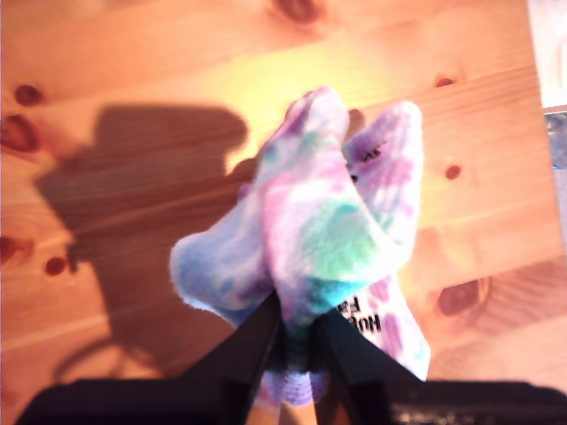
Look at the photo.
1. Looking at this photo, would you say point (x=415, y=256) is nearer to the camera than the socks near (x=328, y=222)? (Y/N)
N
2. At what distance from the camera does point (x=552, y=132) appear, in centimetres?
About 29 cm
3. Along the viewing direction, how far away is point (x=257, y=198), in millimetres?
About 139 mm
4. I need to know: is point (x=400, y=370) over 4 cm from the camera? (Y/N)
Y
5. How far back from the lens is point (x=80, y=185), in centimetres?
About 27 cm
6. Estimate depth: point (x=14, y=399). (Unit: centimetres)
About 28 cm
